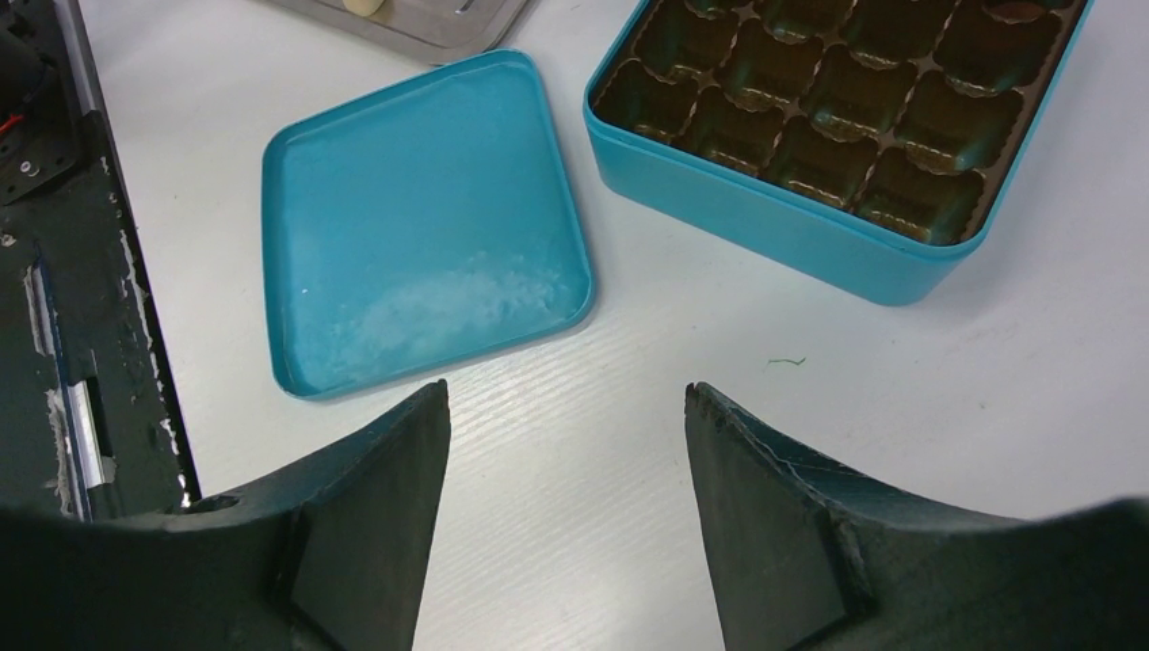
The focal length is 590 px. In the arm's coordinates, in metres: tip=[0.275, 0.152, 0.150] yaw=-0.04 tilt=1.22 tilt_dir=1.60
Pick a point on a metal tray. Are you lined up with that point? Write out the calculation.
Metal tray: at (441, 30)
Where the gripper would land if it went straight down: (621, 454)
Error right in the picture ≈ -0.111 m
Error up in the picture ≈ 0.277 m
Picture right, in the arm's axes = (cos(yaw), sin(yaw)) = (cos(-0.04), sin(-0.04)) = (0.999, -0.040)
Picture up, in the arm's axes = (-sin(yaw), cos(yaw)) = (0.040, 0.999)
Move = error right × picture right + error up × picture up = -0.111 × (0.999, -0.040) + 0.277 × (0.040, 0.999) = (-0.100, 0.281) m
New position = tip + move = (0.275, 0.152) + (-0.100, 0.281) = (0.175, 0.433) m
Length of the move = √((-0.100)² + 0.281²) = 0.298 m
Lined up (within 0.02 m)? 0.298 ≥ 0.02, so no
